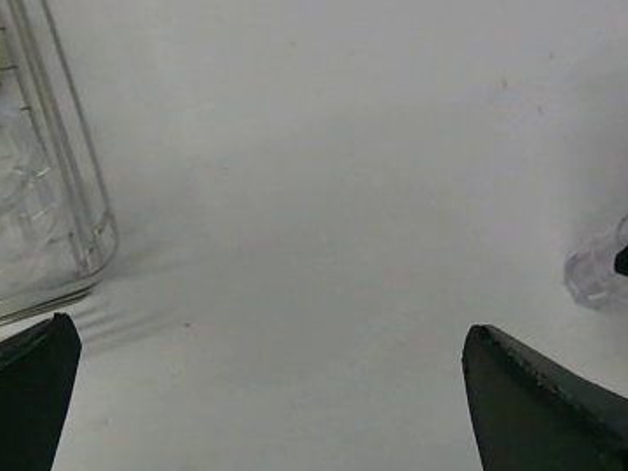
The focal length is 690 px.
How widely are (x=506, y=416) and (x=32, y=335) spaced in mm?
90

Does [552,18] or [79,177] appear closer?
[79,177]

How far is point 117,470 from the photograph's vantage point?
0.390 m

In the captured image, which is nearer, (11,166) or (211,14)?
(11,166)

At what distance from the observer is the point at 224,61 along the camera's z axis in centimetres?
50.4

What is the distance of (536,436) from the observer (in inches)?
4.16

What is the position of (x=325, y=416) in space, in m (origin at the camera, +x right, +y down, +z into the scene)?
(0.007, 0.116, 0.436)

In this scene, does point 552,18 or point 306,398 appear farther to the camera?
point 552,18

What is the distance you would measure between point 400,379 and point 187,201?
0.187m

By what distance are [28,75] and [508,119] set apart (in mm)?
366

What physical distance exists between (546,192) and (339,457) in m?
0.270

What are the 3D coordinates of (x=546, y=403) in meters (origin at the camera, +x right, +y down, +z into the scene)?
(0.034, 0.025, 0.101)

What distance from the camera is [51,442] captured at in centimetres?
13.3

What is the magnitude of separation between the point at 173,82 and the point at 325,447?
0.891 ft

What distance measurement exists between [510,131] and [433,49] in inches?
3.60

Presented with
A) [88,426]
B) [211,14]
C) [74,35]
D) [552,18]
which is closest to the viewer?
[88,426]

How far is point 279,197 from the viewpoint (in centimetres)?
48.0

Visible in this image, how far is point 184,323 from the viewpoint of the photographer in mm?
431

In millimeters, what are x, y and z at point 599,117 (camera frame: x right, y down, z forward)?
(243, -100, 591)

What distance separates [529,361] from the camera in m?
0.118

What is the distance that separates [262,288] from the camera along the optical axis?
45.3cm

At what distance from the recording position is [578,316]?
516 mm

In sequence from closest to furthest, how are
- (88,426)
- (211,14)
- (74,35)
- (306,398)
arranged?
(88,426)
(306,398)
(74,35)
(211,14)
